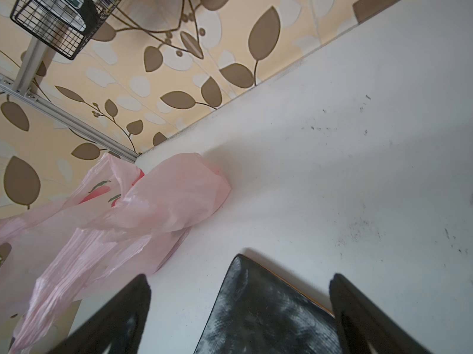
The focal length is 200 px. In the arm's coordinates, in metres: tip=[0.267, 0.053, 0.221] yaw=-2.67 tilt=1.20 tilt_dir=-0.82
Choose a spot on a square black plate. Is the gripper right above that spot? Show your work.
Square black plate: pixel (265, 319)
Going straight down, the gripper lands at: (341, 310)
Gap right in the picture ~ -0.096 m
Gap up in the picture ~ -0.006 m
Picture right, in the arm's axes = (cos(yaw), sin(yaw)) = (cos(-2.67), sin(-2.67)) = (-0.891, -0.454)
Picture up, in the arm's axes = (-sin(yaw), cos(yaw)) = (0.454, -0.891)
Move = gap right * picture right + gap up * picture up = -0.096 * (-0.891, -0.454) + (-0.006) * (0.454, -0.891) = (0.083, 0.049) m
Goal = tip + move = (0.267, 0.053) + (0.083, 0.049) = (0.350, 0.102) m
Length of the move = sqrt(0.083**2 + 0.049**2) = 0.096 m
Lined up (within 0.02 m)? 0.096 >= 0.02, so no
